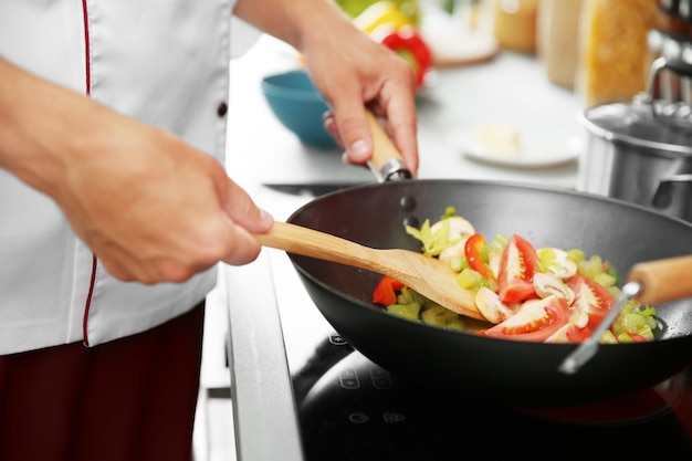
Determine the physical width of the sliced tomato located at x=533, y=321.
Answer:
3 centimeters
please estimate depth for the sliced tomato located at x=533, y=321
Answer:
101 centimeters
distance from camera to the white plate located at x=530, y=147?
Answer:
158 centimeters
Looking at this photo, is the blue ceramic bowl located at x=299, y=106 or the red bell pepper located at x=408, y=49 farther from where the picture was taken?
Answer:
the red bell pepper
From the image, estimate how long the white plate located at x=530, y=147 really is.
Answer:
15 centimeters
